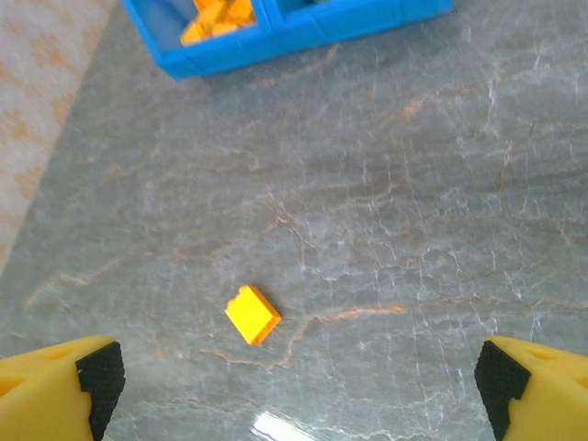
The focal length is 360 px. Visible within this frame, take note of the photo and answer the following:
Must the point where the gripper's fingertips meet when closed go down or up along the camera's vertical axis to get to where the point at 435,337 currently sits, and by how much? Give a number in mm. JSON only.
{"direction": "down", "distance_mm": 48}

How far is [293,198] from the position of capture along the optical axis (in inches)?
13.13

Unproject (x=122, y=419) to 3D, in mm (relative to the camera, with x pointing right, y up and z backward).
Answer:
(-171, -198, -348)

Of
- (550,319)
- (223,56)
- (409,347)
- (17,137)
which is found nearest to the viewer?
(550,319)

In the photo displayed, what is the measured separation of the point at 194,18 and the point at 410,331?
0.43 meters

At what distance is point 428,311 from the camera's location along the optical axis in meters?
0.26

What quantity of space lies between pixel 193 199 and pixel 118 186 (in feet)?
0.44

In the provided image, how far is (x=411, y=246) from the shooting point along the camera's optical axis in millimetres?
274

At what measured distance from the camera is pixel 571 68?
0.26 meters

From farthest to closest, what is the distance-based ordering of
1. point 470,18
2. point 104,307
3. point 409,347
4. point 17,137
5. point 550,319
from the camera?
point 17,137, point 104,307, point 470,18, point 409,347, point 550,319

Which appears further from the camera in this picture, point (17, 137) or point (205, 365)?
point (17, 137)

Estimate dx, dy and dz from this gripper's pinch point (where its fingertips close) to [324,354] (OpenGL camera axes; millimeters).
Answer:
(21, -71, -186)

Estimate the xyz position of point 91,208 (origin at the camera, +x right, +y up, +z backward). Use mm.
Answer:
(-272, 12, -470)

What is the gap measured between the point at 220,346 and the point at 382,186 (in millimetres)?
201

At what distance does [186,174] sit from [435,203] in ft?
0.89

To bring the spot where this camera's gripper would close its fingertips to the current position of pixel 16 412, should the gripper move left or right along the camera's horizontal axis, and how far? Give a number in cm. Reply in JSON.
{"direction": "left", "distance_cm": 4.8}

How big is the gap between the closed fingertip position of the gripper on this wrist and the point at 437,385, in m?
0.19

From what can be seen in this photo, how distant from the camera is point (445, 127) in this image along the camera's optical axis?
28.9 centimetres

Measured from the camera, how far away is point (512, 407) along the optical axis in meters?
0.08

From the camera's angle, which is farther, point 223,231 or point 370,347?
point 223,231

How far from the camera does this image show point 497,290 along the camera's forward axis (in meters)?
0.24

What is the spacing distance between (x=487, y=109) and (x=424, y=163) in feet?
0.20

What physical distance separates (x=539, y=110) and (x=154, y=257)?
1.243 feet

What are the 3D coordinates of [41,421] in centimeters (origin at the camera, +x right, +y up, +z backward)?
(-4.7, -3.8, -6.6)

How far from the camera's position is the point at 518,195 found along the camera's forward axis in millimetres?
251

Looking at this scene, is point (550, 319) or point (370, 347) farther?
point (370, 347)

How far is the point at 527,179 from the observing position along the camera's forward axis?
251 millimetres
